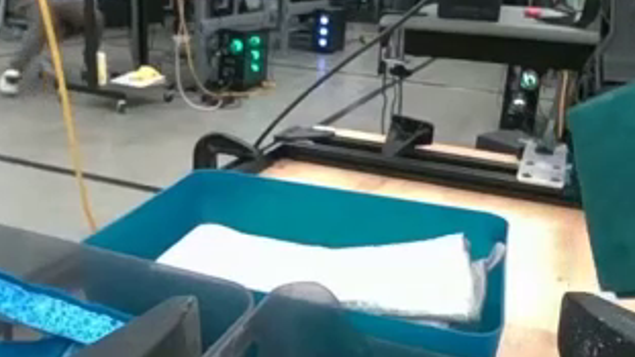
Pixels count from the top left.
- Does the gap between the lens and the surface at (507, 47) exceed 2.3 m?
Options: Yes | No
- No
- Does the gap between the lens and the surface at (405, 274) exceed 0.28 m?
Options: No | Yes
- Yes
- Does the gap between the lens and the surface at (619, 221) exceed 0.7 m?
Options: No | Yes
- No
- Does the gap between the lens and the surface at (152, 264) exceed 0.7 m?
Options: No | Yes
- No
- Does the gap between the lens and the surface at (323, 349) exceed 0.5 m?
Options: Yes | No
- No
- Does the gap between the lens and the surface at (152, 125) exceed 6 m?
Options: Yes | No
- No
